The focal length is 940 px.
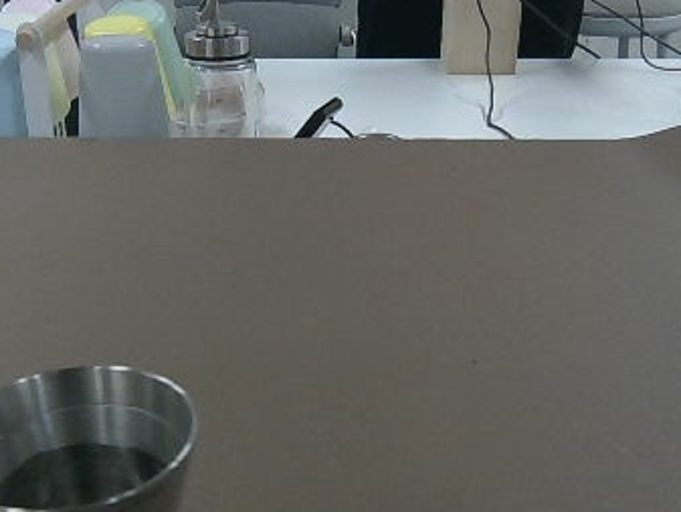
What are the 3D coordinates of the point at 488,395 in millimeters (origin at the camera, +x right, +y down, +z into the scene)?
(63, 59, 398)

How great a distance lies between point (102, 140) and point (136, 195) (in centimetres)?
12.0

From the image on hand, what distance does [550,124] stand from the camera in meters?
1.096

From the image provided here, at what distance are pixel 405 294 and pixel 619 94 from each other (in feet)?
2.723

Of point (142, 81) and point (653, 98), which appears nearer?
point (142, 81)

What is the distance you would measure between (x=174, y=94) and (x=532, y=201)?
334 mm

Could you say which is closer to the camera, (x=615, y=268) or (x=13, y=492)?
(x=13, y=492)

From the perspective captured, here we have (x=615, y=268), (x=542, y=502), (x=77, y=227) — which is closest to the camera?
(x=542, y=502)

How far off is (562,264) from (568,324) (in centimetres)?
6.8

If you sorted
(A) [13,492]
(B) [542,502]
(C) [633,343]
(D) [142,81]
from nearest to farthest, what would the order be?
(A) [13,492]
(B) [542,502]
(C) [633,343]
(D) [142,81]

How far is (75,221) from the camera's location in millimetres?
565

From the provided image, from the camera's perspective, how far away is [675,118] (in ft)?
3.665

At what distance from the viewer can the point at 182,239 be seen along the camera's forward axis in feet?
1.778

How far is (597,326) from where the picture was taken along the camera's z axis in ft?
1.483

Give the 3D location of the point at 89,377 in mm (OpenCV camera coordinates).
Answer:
(-53, 26, 198)

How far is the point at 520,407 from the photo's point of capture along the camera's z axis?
1.281 ft

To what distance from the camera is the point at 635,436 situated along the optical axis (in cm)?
37.2

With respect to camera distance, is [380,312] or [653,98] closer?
[380,312]

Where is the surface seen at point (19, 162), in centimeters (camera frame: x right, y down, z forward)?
(-22.4, -6.5, 65.6)

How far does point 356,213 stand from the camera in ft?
1.897

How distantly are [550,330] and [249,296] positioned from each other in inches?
5.95

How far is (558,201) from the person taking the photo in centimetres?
60.1

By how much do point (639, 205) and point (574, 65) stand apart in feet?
2.605
